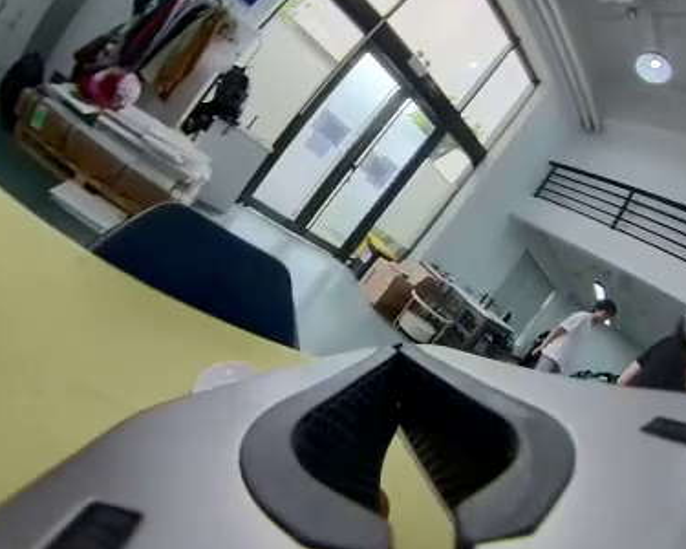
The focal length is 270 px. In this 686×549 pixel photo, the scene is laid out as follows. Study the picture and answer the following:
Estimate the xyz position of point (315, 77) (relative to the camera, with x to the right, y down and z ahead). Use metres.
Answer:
(-0.382, -2.156, 2.605)

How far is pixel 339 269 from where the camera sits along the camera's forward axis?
3.602 metres

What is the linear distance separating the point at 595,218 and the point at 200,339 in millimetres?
4999

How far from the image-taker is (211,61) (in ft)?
5.990

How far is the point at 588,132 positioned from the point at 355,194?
4653mm

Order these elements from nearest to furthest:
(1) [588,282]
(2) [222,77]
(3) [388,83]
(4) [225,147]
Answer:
(2) [222,77] < (4) [225,147] < (3) [388,83] < (1) [588,282]

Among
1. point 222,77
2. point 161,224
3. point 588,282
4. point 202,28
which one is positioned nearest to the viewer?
point 161,224

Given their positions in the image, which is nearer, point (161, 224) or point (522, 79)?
point (161, 224)

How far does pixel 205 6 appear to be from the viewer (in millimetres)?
1500

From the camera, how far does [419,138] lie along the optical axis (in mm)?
3365

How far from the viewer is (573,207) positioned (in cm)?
351.2

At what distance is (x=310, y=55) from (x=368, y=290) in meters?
2.833

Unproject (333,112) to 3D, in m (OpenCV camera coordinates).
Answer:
(-0.159, -1.876, 2.890)

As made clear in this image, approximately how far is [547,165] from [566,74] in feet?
5.586

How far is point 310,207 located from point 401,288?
4.981 ft

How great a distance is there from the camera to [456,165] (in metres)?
3.779

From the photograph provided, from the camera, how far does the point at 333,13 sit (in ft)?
7.297

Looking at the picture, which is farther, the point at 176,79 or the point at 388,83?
the point at 388,83

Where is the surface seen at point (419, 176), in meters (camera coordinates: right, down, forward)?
(1.096, -1.399, 3.694)

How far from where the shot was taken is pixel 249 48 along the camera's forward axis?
6.410ft

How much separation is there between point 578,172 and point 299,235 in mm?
4768

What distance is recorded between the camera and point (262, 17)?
1902 millimetres
